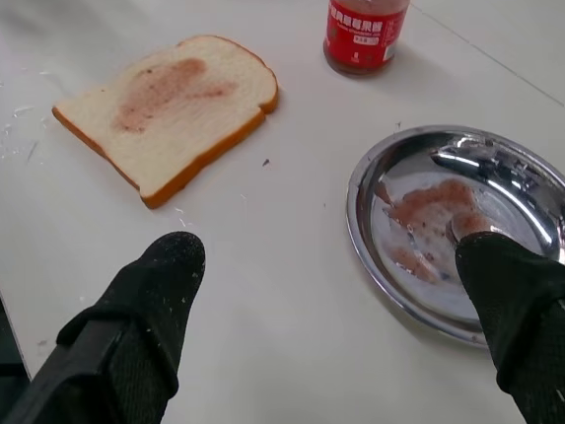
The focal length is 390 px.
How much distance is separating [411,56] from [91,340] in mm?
337

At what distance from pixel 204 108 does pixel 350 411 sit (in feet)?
0.705

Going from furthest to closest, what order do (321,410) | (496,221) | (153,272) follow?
(496,221), (321,410), (153,272)

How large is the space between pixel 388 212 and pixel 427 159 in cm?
5.1

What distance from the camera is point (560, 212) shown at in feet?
0.738

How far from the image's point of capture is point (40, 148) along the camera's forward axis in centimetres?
26.7

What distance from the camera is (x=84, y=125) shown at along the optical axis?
266mm

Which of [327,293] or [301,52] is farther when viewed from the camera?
[301,52]

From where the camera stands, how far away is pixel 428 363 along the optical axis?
195mm

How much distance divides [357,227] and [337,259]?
2.4 cm

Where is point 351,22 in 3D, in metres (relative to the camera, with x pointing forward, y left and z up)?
(0.275, -0.049, 0.135)

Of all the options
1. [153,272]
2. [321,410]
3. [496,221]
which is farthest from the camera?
[496,221]

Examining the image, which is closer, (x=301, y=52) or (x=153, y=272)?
(x=153, y=272)

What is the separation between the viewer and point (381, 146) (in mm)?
249

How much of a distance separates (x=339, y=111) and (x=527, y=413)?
0.247 m

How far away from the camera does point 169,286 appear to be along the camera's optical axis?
0.260 ft

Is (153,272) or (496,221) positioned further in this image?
(496,221)

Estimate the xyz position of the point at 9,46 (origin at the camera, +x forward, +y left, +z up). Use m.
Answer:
(0.325, 0.227, 0.137)

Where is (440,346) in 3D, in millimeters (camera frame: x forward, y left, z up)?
(200, -83, -71)

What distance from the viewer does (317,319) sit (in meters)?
0.207

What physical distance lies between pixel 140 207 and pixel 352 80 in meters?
0.189

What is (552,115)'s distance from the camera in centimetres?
29.7

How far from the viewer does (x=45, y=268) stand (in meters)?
0.220
